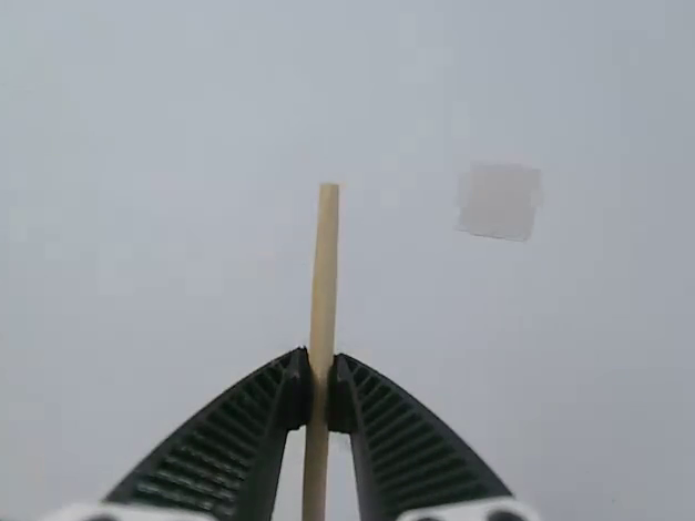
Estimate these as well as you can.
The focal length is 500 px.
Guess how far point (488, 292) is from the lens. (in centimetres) 41
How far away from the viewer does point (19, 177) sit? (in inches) 19
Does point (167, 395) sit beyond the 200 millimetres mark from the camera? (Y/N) Y
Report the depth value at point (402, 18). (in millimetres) 393
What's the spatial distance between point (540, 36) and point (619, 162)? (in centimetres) 11
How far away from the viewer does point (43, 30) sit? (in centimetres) 46
